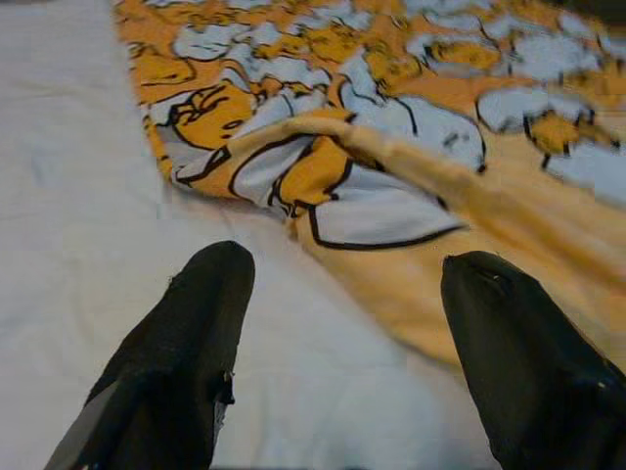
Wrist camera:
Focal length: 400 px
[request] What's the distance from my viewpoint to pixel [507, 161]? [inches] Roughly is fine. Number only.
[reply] 17
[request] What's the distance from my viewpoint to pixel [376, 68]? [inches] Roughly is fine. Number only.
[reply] 22
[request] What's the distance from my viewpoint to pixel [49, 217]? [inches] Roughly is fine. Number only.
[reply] 15
